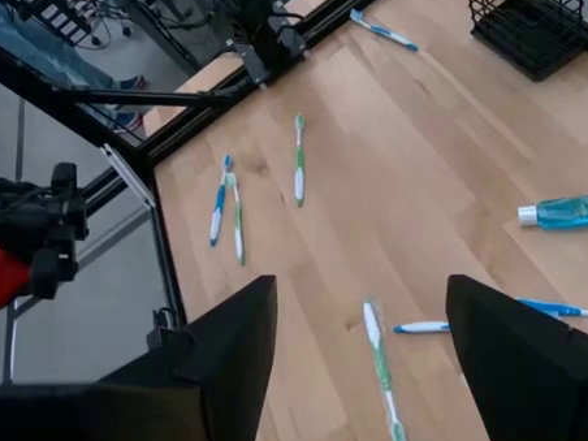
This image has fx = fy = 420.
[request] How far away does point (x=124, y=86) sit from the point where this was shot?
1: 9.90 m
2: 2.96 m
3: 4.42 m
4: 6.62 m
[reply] 2
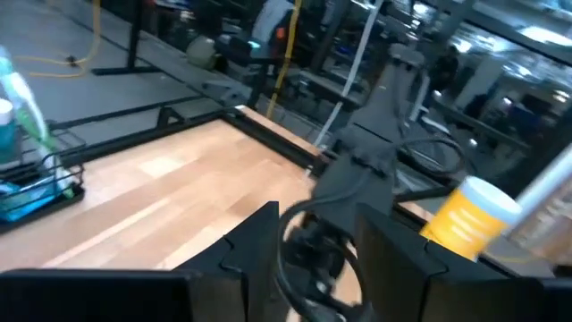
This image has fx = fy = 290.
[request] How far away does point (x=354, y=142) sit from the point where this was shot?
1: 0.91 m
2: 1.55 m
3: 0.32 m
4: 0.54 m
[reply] 3
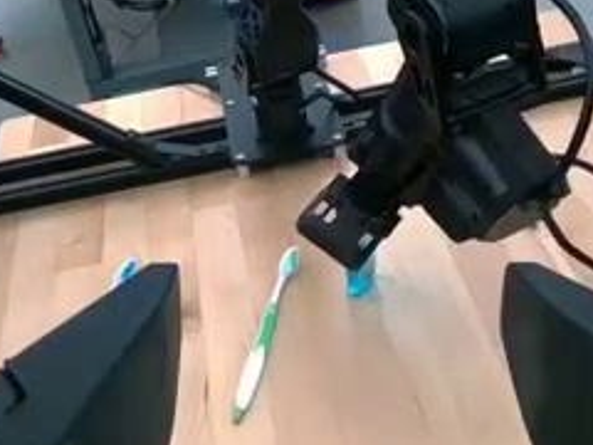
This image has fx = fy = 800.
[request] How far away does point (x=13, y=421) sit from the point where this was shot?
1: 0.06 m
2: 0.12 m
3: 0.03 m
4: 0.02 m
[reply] 1
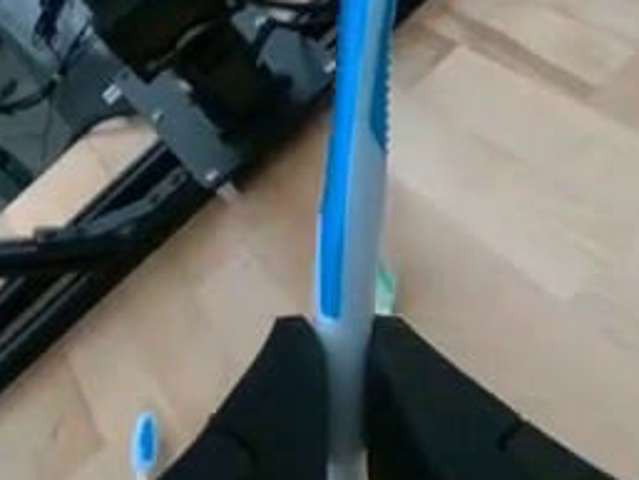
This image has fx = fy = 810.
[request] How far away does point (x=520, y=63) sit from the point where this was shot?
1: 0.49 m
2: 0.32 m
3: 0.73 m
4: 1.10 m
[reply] 1
